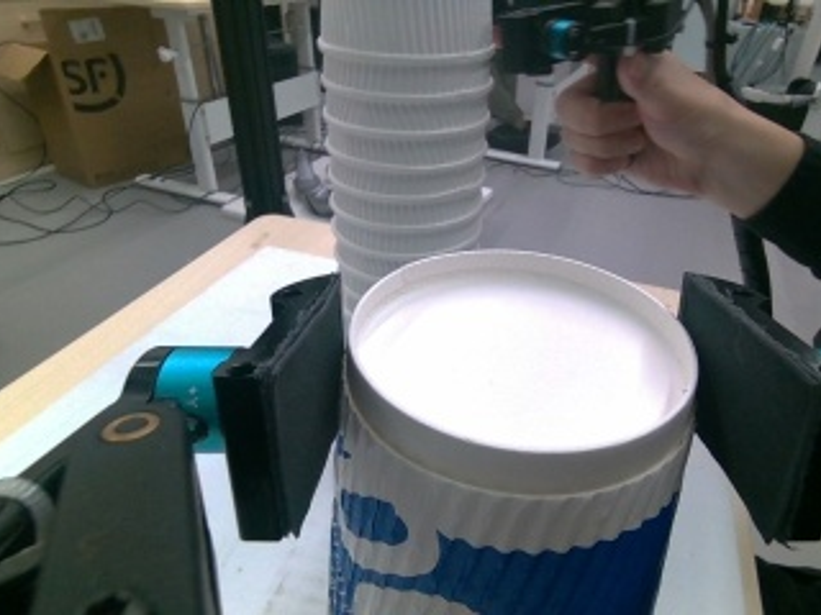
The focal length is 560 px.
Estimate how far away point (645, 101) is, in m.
0.30
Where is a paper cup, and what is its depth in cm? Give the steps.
Position in the image: (519, 367)
Edge pixels: (343, 427), (689, 445)
Apparent size = √((689 - 343)² + (445 - 427)²) = 346 px
True size ≈ 5.2 cm
Depth = focal length · true size / apparent size = 560 · 5.2 / 346 = 8.4 cm
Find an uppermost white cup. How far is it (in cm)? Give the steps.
Position in the image: (383, 26)
Edge pixels: (321, 26), (491, 26)
Apparent size = 491 - 321 = 170 px
True size ≈ 7.2 cm
Depth = focal length · true size / apparent size = 560 · 7.2 / 170 = 23.7 cm
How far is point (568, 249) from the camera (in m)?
2.15
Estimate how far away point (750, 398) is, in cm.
8.2
